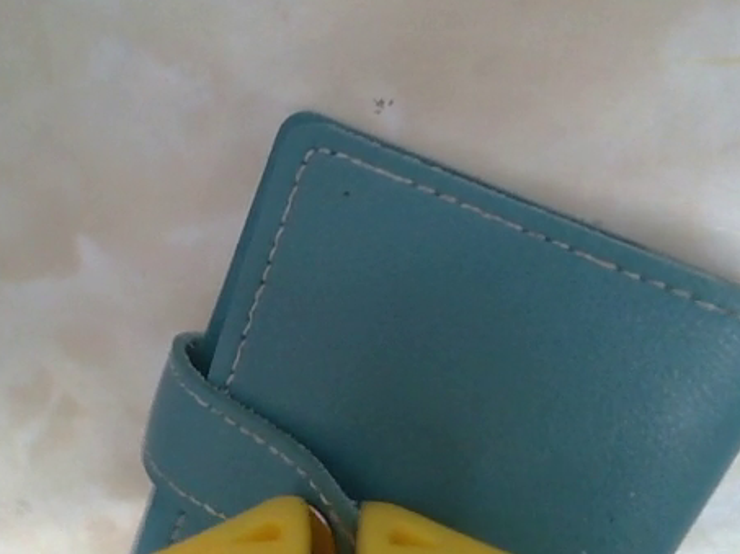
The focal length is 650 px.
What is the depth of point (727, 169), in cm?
9.0
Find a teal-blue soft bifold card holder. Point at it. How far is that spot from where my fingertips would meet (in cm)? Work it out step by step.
Where the fingertips would meet: pixel (335, 535), depth ~ 9.4 cm
Teal-blue soft bifold card holder: pixel (427, 344), depth ~ 8.7 cm
Forward = object depth - fingertip depth = 8.7 - 9.4 = -0.7 cm
Right of the fingertips ~ 1.2 cm
Down from the fingertips ~ -2.8 cm
Total distance = sqrt(forward**2 + right**2 + down**2) = sqrt((-0.7)**2 + 1.2**2 + (-2.8)**2) = 3.1 cm
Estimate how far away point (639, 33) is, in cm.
8.9
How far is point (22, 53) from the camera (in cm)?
11.0
